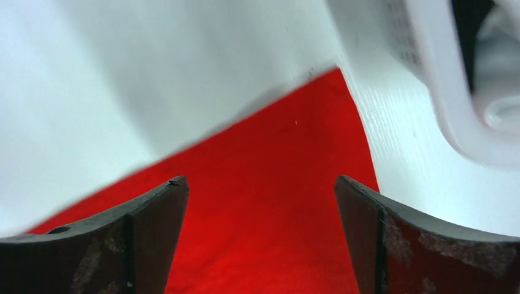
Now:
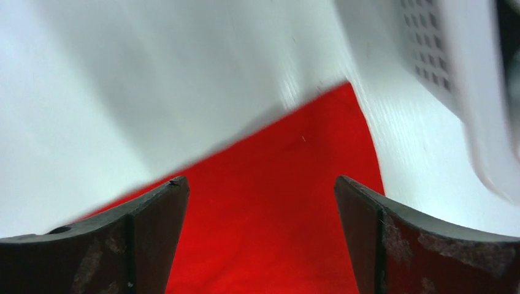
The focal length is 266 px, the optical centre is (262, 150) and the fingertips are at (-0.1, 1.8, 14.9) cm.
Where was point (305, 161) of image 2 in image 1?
[299, 144]
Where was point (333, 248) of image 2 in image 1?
[327, 233]
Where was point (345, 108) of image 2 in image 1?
[336, 93]
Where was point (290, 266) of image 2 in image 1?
[284, 249]
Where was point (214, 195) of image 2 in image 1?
[211, 176]
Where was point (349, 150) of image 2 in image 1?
[341, 135]
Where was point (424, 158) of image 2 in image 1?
[413, 144]
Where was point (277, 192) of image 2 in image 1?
[273, 174]
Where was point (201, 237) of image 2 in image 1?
[199, 219]
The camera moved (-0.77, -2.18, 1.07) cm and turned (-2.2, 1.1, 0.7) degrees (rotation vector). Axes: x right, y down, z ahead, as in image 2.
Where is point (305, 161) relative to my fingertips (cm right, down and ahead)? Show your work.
Match in image 1: (299, 144)
Lens distortion: small
With the camera's turn undone = (299, 144) rotated by (2.2, -1.1, -0.7) degrees = (294, 133)
Shift in y = 133 − 161 = -28 px
Pixels from centre = 133 − 150 = -17 px
Depth = (focal length × move down − pixels from centre × move ahead) / shift = (266 × (-2.18) − (-17) × 1.07) / (-28) = (-579.88 − (-18.19)) / (-28) = -561.69 / (-28) = 20.1 cm
Right of the camera = (x − centre x) × depth / focal length = (305 − 262) × 20.1 / 266 = 3.2 cm
Down from the camera = (y − centre y) × depth / focal length = (161 − 150) × 20.1 / 266 = 0.8 cm
Offset = (right, down, depth) − fingertips = (3.2, 0.8, 20.1) − (-0.1, 1.8, 14.9) = (3.3, -1.0, 5.2) cm
Between the fingers? no
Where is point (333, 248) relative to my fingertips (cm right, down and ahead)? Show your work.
Match in image 1: (327, 233)
Lens distortion: small
With the camera's turn undone = (327, 233) rotated by (2.2, -1.1, -0.7) degrees = (322, 221)
Shift in y = 221 − 248 = -27 px
Pixels from centre = 221 − 150 = 71 px
Depth = (focal length × move down − pixels from centre × move ahead) / shift = (266 × (-2.18) − 71 × 1.07) / (-27) = (-579.88 − 75.97) / (-27) = -655.85 / (-27) = 24.3 cm
Right of the camera = (x − centre x) × depth / focal length = (333 − 262) × 24.3 / 266 = 6.5 cm
Down from the camera = (y − centre y) × depth / focal length = (248 − 150) × 24.3 / 266 = 9.0 cm
Offset = (right, down, depth) − fingertips = (6.5, 9.0, 24.3) − (-0.1, 1.8, 14.9) = (6.6, 7.2, 9.4) cm
Between the fingers? no
